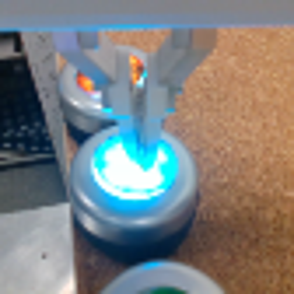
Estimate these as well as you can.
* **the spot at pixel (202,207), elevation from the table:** 0 millimeters
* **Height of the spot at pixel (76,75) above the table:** 37 millimeters
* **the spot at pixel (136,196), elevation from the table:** 40 millimeters
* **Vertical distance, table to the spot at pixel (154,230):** 30 millimeters
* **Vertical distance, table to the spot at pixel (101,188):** 39 millimeters
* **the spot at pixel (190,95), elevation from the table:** 0 millimeters
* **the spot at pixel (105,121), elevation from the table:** 28 millimeters
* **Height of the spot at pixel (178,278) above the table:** 33 millimeters
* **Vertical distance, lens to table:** 192 millimeters
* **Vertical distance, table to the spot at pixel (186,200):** 35 millimeters
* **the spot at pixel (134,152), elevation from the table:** 47 millimeters
